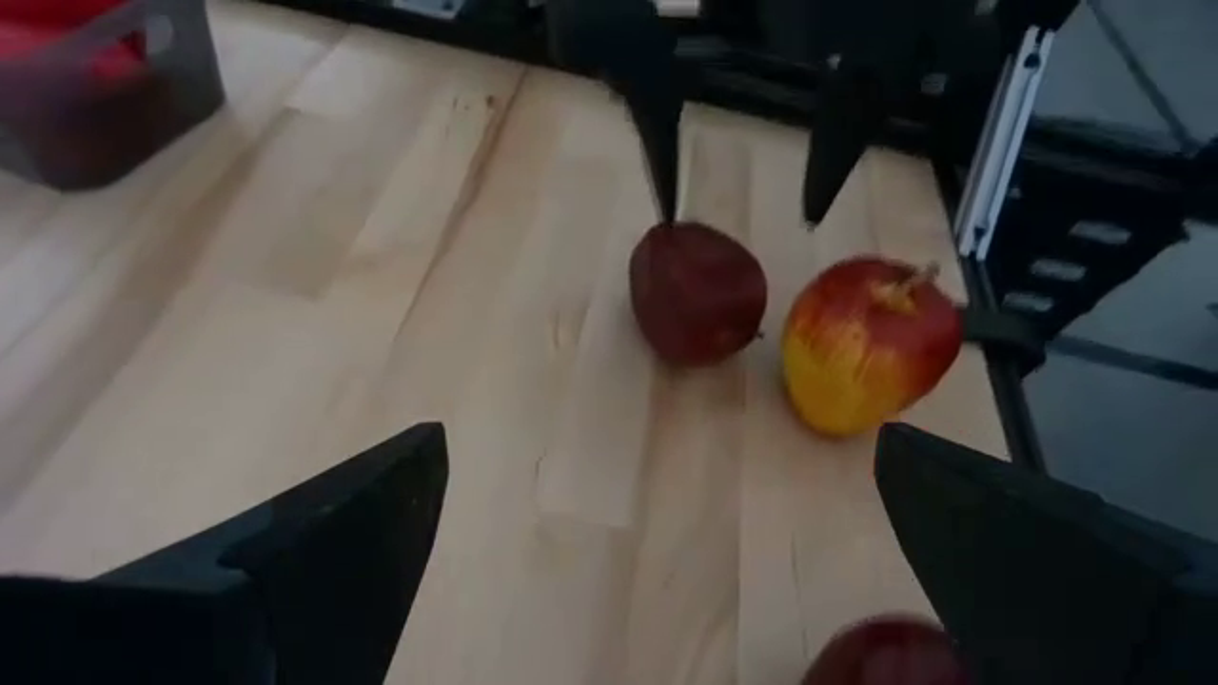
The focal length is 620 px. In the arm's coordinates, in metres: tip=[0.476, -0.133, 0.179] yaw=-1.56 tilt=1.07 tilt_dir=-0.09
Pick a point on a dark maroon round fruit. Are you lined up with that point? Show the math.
Dark maroon round fruit: at (895, 649)
Spot straight below the gripper: (558, 681)
Error right in the image ≈ 0.097 m
Error up in the image ≈ -0.004 m
Image right, in the arm's axes = (cos(yaw), sin(yaw)) = (cos(-1.56), sin(-1.56)) = (0.011, -1.000)
Image up, in the arm's axes = (-sin(yaw), cos(yaw)) = (1.000, 0.011)
Move = error right × image right + error up × image up = 0.097 × (0.011, -1.000) + (-0.004) × (1.000, 0.011) = (-0.003, -0.097) m
Goal = tip + move = (0.476, -0.133) + (-0.003, -0.097) = (0.473, -0.230) m
Length of the move = √((-0.003)² + (-0.097)²) = 0.097 m
Lined up (within 0.02 m)? 0.097 ≥ 0.02, so no
